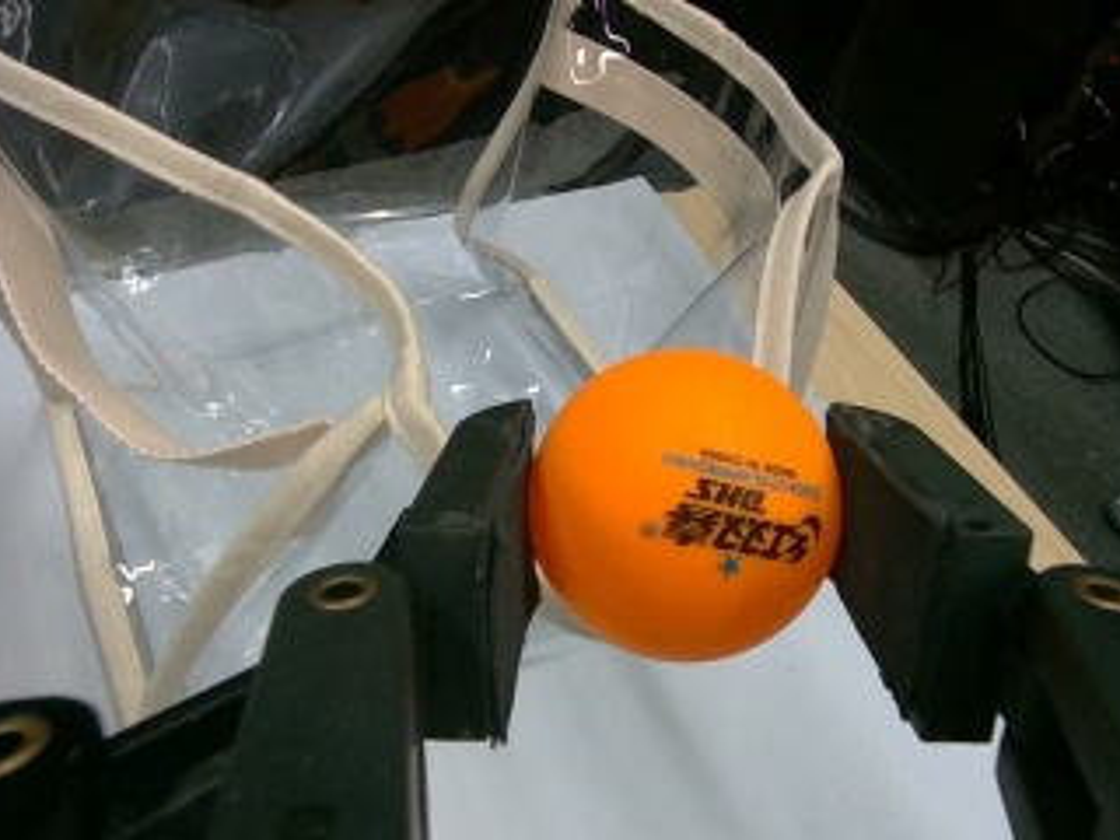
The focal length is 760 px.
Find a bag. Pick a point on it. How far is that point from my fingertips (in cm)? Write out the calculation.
Where the fingertips would meet: at (678, 463), depth ~ 11.2 cm
Bag: at (589, 204), depth ~ 49.8 cm
Ahead = object depth - fingertip depth = 49.8 - 11.2 = 38.6 cm
Right of the fingertips ~ -2.8 cm
Down from the fingertips ~ -14.6 cm
Straight-line distance = sqrt(ahead**2 + right**2 + down**2) = sqrt(38.6**2 + (-2.8)**2 + (-14.6)**2) = 41.4 cm
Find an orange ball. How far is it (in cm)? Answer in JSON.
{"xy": [684, 491], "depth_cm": 7.1}
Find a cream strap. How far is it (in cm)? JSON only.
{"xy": [22, 253], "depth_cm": 20.7}
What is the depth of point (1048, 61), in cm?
126.6
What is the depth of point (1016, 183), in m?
1.57
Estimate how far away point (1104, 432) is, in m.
1.36
